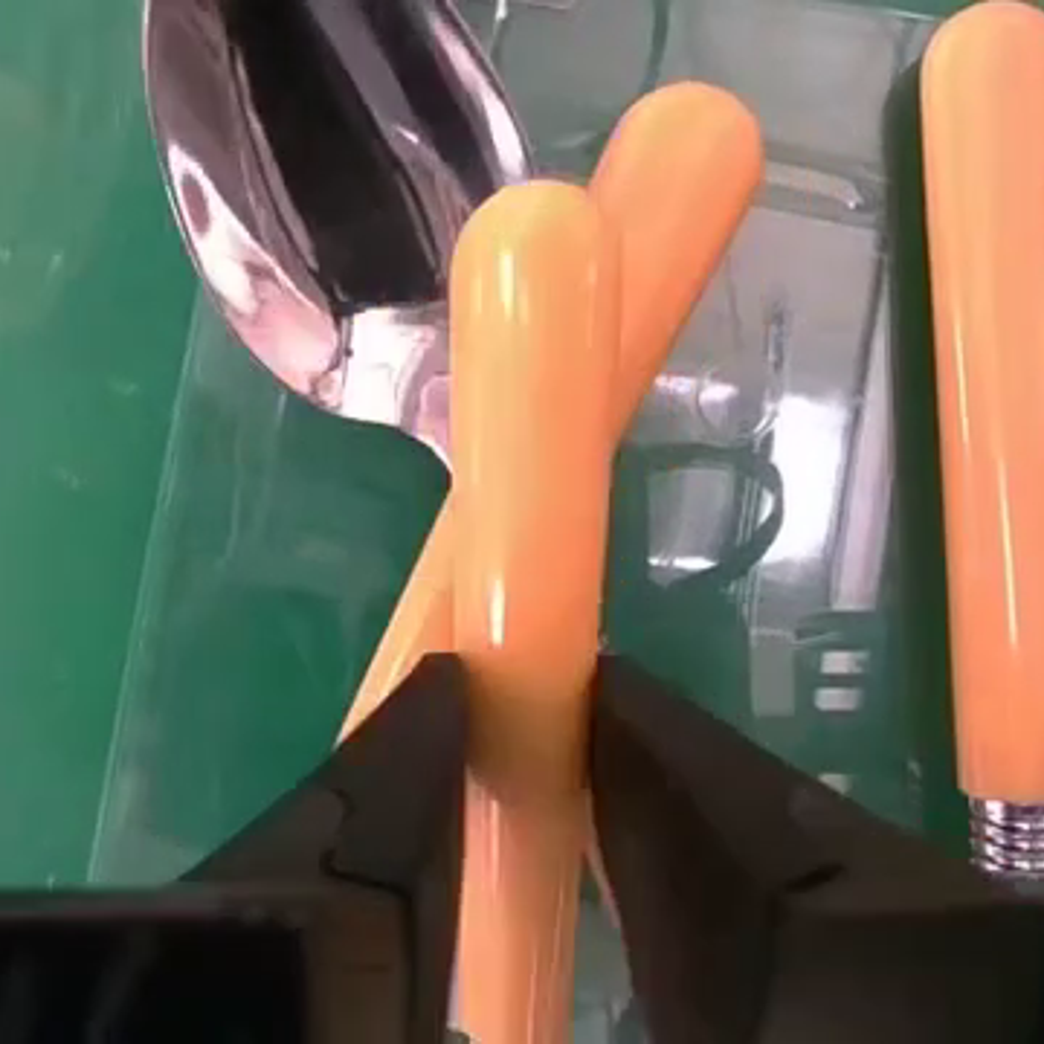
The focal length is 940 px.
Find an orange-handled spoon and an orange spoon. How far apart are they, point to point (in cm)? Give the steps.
Orange-handled spoon: pixel (999, 88), depth ≈ 10.0 cm
Orange spoon: pixel (535, 303), depth ≈ 8.8 cm
Difference in the image plane ≈ 5.8 cm
Depth difference = 10.0 - 8.8 = 1.2 cm
Distance = √(difference in the image plane² + depth difference²) = √(5.8² + 1.2²) = 5.9 cm
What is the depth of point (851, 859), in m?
0.061
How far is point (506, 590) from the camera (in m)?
0.093
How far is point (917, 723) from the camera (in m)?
0.114
